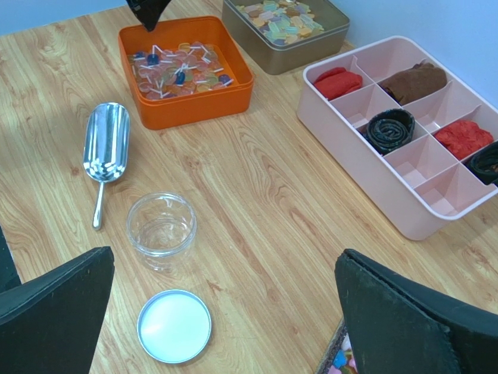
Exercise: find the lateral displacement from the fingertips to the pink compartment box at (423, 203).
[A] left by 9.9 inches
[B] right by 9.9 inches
B
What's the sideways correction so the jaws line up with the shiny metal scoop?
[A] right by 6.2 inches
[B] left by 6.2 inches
B
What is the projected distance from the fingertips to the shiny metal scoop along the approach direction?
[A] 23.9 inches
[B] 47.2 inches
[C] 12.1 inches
C
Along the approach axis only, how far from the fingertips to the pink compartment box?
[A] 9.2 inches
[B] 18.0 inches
A
